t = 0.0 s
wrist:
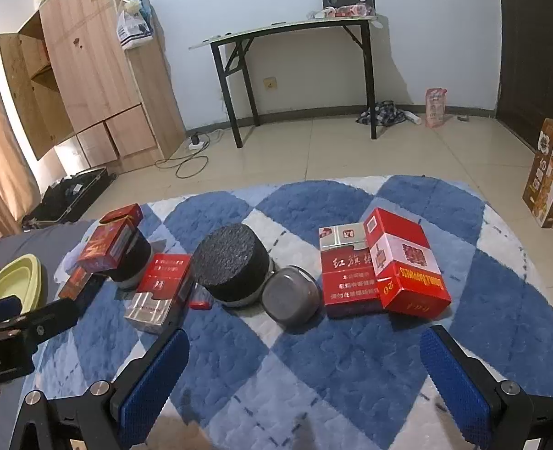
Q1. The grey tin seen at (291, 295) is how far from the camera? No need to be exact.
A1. 23cm

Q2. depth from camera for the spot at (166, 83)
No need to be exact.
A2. 185cm

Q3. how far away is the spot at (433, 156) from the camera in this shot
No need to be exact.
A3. 137cm

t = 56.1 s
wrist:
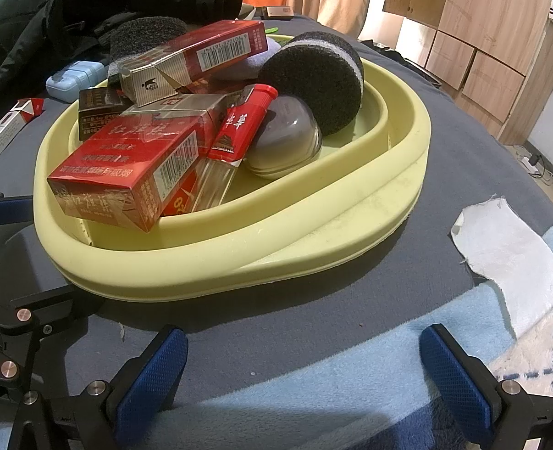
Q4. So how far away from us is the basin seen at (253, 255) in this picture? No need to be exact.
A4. 9cm

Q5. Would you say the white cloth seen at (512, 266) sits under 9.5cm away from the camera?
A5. no

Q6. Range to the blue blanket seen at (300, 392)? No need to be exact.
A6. 10cm

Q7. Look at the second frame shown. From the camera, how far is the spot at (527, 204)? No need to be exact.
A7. 17cm

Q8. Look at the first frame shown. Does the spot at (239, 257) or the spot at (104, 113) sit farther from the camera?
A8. the spot at (104, 113)

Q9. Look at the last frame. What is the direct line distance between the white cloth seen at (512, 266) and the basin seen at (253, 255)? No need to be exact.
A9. 16cm

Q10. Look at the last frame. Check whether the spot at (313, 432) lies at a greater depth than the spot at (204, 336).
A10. no

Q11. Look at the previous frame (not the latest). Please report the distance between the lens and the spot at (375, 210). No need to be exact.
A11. 25cm

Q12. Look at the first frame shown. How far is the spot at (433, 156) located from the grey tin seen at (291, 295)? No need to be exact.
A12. 149cm

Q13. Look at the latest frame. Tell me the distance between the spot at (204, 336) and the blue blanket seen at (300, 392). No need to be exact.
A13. 5cm

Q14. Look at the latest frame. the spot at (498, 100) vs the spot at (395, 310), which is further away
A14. the spot at (498, 100)

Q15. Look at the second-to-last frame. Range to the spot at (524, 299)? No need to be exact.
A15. 19cm

